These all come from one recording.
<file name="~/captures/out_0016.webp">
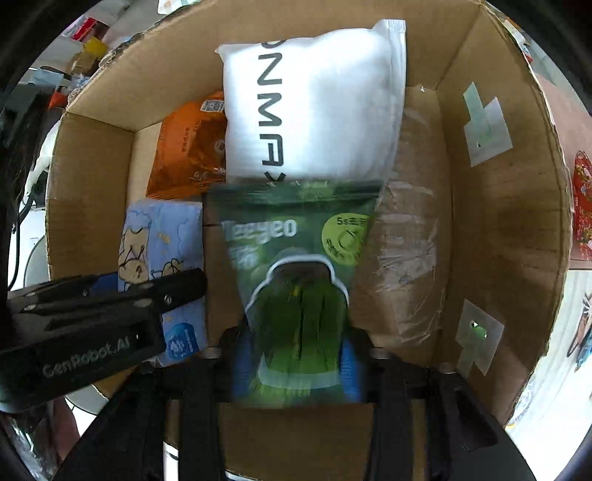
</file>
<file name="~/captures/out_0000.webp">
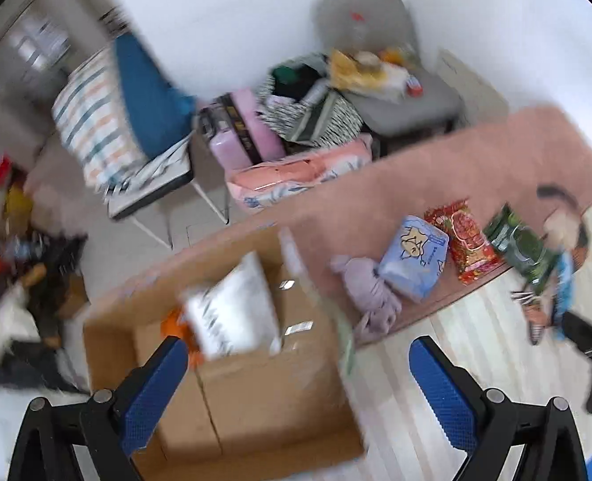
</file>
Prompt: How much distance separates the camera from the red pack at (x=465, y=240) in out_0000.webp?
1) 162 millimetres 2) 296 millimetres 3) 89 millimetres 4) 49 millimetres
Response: 2) 296 millimetres

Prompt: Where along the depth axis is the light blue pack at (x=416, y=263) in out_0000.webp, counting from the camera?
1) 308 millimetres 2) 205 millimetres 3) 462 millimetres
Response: 1) 308 millimetres

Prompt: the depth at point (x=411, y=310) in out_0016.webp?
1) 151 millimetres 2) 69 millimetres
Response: 1) 151 millimetres

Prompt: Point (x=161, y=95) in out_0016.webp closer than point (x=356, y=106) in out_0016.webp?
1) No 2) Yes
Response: 1) No

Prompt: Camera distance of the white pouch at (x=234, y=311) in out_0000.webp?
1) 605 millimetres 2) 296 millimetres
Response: 2) 296 millimetres

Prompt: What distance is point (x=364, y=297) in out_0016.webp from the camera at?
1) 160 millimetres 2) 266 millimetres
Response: 1) 160 millimetres

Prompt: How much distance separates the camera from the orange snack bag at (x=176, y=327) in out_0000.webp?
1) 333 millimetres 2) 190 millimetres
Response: 1) 333 millimetres

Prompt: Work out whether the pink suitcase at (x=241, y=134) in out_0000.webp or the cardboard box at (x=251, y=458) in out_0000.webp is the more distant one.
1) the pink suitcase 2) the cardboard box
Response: 1) the pink suitcase

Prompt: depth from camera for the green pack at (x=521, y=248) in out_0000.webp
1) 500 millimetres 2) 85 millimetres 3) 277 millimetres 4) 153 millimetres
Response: 3) 277 millimetres

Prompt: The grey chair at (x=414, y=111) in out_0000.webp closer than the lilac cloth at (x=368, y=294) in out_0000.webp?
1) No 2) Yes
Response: 1) No

